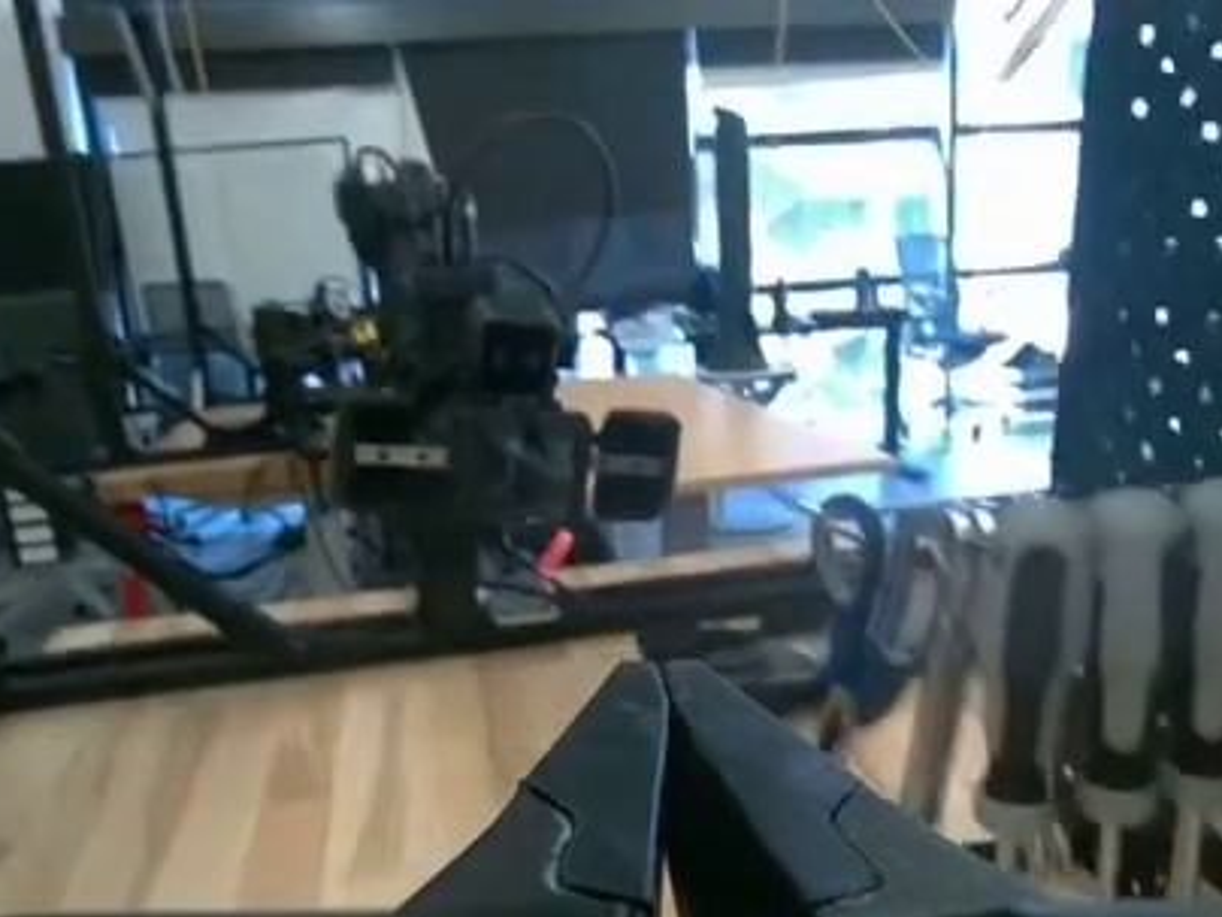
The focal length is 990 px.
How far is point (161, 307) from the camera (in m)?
3.820
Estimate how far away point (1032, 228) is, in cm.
458.9
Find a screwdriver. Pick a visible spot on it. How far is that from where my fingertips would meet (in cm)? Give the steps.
Where the fingertips would meet: pixel (690, 704), depth ≈ 10.9 cm
Screwdriver: pixel (1132, 512), depth ≈ 27.3 cm
Forward = object depth - fingertip depth = 27.3 - 10.9 = 16.4 cm
Right of the fingertips ≈ 14.0 cm
Down from the fingertips ≈ -2.5 cm
Straight-line distance = √(forward² + right² + down²) = √(16.4² + 14.0² + (-2.5)²) = 21.7 cm
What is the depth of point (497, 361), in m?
0.541
